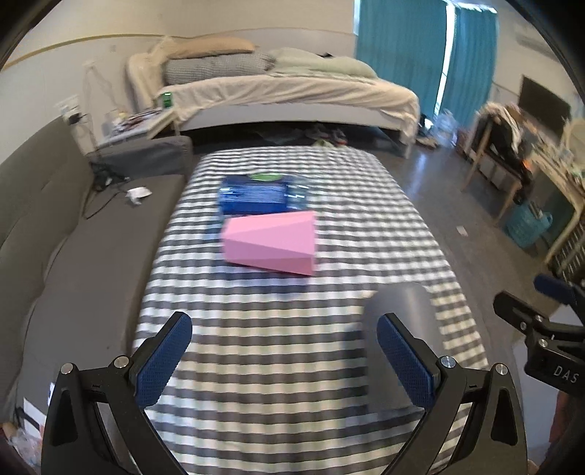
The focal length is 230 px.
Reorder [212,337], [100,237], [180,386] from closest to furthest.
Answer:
[180,386], [212,337], [100,237]

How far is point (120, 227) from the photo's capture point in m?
0.61

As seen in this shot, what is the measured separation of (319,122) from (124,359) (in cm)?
201.7

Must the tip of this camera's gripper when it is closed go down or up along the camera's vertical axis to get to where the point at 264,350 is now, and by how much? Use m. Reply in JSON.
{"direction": "down", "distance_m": 0.059}

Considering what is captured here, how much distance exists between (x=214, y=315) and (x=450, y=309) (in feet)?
0.91

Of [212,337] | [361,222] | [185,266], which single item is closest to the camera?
[212,337]

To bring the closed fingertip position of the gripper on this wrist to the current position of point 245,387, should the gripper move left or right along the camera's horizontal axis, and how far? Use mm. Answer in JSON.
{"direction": "left", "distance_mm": 34}

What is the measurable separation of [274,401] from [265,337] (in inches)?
2.47

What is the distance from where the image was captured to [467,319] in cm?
20.1

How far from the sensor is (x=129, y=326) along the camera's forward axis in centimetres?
41.8

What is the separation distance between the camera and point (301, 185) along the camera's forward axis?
0.845 ft

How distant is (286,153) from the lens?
457 mm

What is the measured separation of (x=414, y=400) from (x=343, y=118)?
67.21 inches

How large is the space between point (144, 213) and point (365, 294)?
2.370 feet

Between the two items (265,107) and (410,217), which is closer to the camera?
(410,217)

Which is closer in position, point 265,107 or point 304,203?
point 304,203

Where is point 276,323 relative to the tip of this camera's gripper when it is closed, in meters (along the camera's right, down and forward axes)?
(-0.007, 0.037, 0.083)

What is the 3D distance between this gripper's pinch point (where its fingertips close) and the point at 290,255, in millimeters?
89

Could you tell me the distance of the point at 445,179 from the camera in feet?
4.83

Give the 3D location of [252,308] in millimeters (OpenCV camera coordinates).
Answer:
(-33, 60, 224)

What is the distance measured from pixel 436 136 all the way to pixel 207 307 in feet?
10.19

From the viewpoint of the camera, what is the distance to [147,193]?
2.304ft

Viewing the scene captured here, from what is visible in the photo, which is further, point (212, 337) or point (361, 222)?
point (361, 222)

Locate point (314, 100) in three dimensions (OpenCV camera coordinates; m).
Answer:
(0.214, -1.041, 1.299)

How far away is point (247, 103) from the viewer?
130.2 centimetres

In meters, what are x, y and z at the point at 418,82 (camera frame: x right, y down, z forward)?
(2.015, -2.534, 2.205)

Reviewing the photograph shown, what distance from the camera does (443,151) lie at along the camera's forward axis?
6.391 feet
